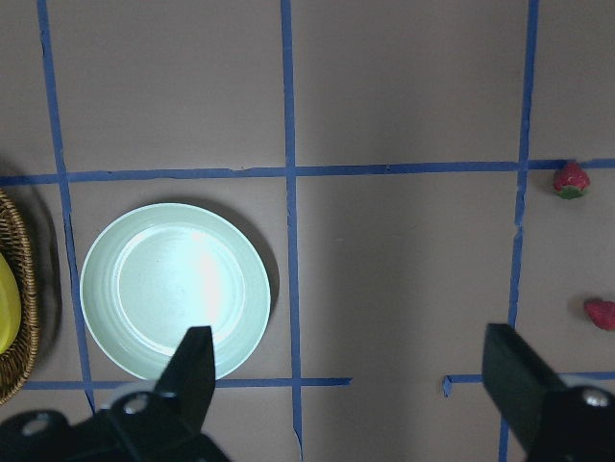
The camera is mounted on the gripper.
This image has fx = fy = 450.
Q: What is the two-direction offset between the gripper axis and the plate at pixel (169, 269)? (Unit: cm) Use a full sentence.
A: To center the plate at pixel (169, 269) on the tool axis, the gripper moves 17.4 cm left and 6.9 cm down.
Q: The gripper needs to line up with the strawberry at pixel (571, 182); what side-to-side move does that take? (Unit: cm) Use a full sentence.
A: Relative to the jaws, the side-to-side position of the strawberry at pixel (571, 182) is 23.1 cm right.
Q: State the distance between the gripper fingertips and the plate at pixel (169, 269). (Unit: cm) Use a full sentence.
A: Distance from the claw tips to the plate at pixel (169, 269) is estimated at 36.1 cm.
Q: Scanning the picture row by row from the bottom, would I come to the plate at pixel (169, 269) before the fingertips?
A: No.
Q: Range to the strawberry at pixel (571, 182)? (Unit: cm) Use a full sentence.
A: Looking through the camera, the strawberry at pixel (571, 182) is about 43.6 cm away.
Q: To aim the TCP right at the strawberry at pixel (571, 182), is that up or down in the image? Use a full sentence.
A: For the jaws to point directly at the strawberry at pixel (571, 182), the camera frame direction is up.
